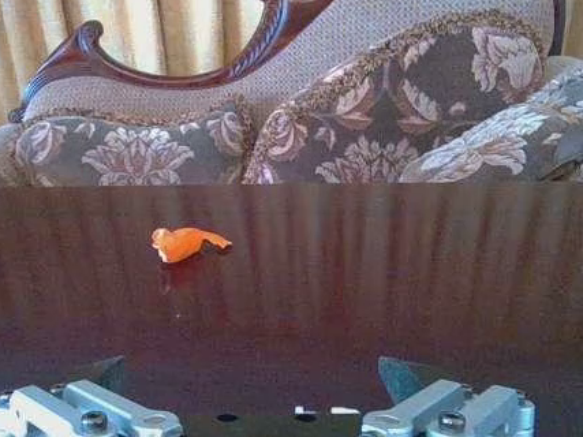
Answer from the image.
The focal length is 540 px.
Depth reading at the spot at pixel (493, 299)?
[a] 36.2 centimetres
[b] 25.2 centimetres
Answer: [a]
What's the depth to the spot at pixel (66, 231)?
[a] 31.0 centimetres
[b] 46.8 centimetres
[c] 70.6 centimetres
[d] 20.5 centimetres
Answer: [b]
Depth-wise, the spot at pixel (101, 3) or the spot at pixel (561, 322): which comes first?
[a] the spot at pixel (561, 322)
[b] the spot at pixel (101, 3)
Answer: [a]
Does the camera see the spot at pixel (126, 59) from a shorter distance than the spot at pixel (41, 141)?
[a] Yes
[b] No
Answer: [b]
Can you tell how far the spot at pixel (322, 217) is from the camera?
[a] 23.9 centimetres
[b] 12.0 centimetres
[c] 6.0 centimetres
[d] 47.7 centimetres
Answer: [d]
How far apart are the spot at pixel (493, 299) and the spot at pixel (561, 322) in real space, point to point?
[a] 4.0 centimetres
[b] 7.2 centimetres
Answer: [a]
